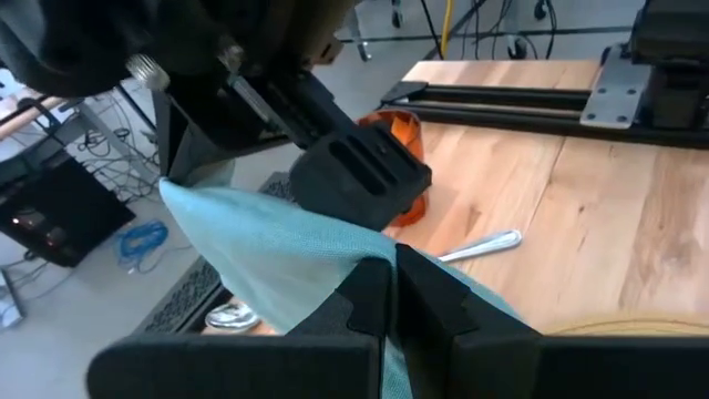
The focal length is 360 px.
The surface at (201,163) and the surface at (252,78) are 5.4 cm apart.
The surface at (223,210) and the surface at (127,249) are 226.4 cm apart.
The surface at (624,70) and the surface at (458,161) are 24.3 cm apart.
In terms of distance to the camera, between the surface at (633,197) and the surface at (127,249) the larger belongs to the surface at (127,249).
The camera is separated from the surface at (624,70) by 45.9 cm.
Between the surface at (223,210) and the surface at (458,161), the one closer to the camera is the surface at (223,210).
The estimated depth of the surface at (252,78) from the camera is 12.0 cm.
The surface at (201,163) sits 15.5 cm from the camera.
